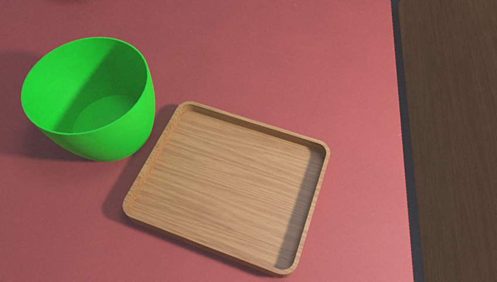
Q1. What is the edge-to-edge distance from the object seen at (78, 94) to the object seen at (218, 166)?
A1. 15 millimetres.

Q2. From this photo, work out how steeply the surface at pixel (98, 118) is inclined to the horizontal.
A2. 0°.

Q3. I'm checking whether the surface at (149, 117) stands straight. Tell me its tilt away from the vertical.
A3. 9°.

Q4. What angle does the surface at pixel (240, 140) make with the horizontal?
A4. 0°.

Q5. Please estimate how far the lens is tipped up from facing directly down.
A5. 31°.

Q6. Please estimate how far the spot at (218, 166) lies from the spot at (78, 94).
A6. 195 millimetres.

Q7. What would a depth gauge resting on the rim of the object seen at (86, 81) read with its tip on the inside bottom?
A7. 83 millimetres.

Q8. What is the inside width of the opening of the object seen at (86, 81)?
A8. 123 millimetres.

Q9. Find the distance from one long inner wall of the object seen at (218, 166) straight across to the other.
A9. 144 millimetres.

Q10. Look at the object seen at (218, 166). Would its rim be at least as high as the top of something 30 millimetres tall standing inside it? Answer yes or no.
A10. No.

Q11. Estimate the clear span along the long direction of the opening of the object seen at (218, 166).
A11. 178 millimetres.

